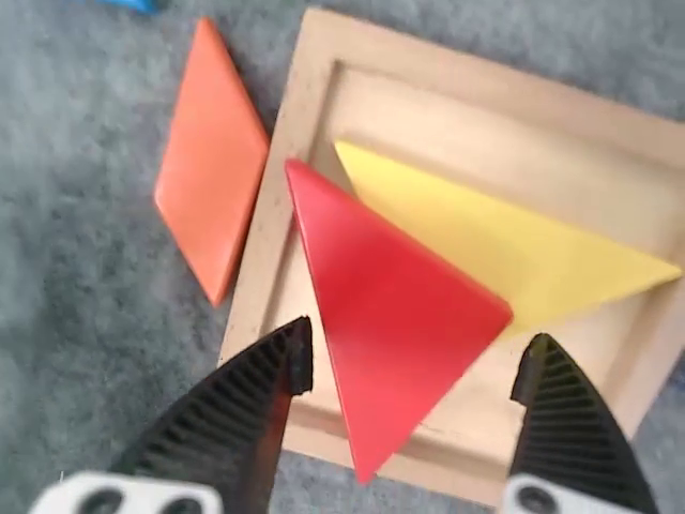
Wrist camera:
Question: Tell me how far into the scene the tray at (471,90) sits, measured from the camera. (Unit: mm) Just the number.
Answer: 120

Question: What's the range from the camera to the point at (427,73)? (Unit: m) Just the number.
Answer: 0.119

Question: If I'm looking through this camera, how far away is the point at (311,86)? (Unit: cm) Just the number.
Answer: 12.2

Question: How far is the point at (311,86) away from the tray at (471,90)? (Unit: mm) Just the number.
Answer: 39

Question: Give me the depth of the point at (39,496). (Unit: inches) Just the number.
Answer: 7.0

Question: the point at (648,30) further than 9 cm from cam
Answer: Yes.

